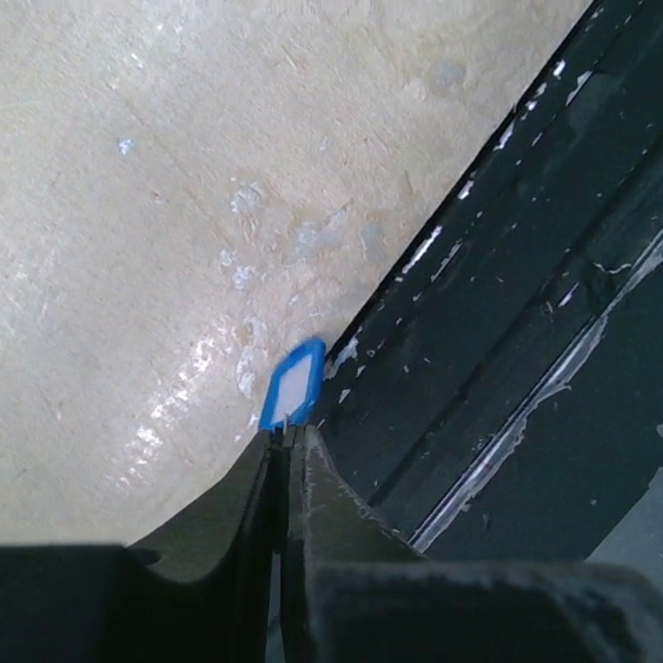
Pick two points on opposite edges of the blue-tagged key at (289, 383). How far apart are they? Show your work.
True span: about 1.8 cm
Endpoints: (270, 378), (319, 392)
Span in pixels = sqrt((319 - 270)^2 + (392 - 378)^2) = 51 px
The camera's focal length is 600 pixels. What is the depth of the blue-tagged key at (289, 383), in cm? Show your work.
Depth = focal length * true span / span in pixels = 600 * 1.8 / 51 = 21.2 cm
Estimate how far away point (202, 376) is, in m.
0.211
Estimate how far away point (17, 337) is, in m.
0.212
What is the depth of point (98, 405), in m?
0.214
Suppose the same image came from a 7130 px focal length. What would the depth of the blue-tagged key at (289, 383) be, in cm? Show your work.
Depth = focal length * true span / span in pixels = 7130 * 1.8 / 51 = 251.6 cm
